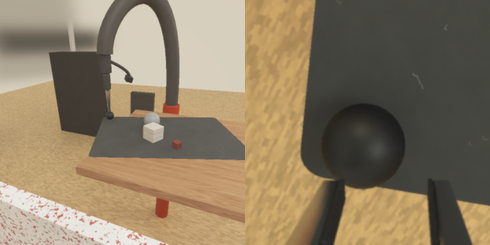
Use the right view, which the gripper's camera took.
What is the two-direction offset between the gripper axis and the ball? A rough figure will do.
left by 1 centimeter; up by 1 centimeter
